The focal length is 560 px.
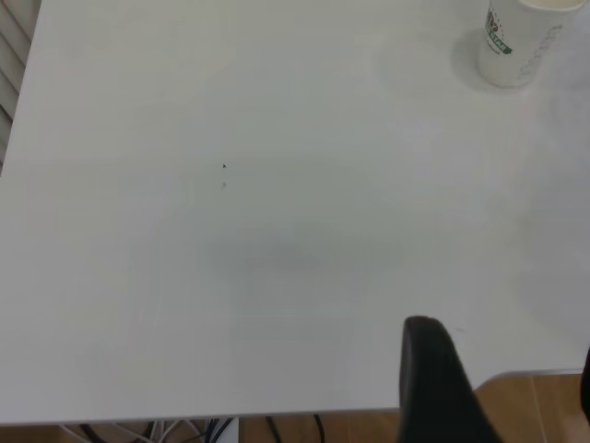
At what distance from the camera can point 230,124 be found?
1.924 feet

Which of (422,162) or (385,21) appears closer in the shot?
(422,162)

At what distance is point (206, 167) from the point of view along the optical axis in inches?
22.23

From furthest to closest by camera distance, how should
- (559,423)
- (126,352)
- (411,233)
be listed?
(559,423), (411,233), (126,352)

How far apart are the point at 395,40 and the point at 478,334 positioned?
335mm

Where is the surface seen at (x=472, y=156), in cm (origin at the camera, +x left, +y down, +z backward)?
(-16.9, -7.1, -56.2)

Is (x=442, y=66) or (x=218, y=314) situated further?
(x=442, y=66)

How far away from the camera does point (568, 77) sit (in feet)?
1.966

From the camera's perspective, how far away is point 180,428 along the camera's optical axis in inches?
60.32

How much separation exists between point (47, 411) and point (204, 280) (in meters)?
0.164

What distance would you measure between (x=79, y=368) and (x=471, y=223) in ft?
1.217

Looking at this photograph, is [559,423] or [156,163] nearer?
[156,163]

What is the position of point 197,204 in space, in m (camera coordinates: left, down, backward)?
(0.100, -0.023, -0.547)

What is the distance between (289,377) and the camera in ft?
1.556

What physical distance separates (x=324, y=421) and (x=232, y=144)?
43.33 inches

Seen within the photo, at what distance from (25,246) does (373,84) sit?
382 mm

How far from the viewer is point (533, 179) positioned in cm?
54.8

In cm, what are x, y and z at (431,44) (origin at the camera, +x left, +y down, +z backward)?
(-14.3, -20.1, -62.4)

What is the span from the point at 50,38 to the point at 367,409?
526mm

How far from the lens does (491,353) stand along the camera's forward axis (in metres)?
0.478

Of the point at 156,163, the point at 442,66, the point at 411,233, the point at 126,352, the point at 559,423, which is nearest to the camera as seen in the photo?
the point at 126,352

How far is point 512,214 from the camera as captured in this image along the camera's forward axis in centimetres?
53.3

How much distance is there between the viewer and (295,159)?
22.29 inches
